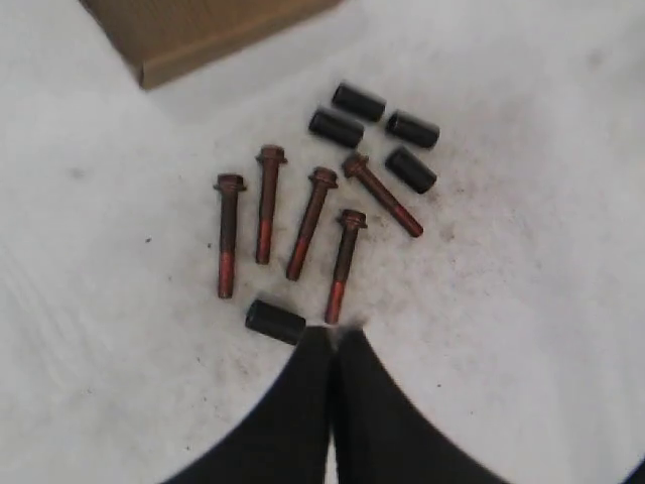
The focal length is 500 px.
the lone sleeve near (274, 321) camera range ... 30 cm
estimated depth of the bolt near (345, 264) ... 32 cm
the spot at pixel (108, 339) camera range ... 28 cm
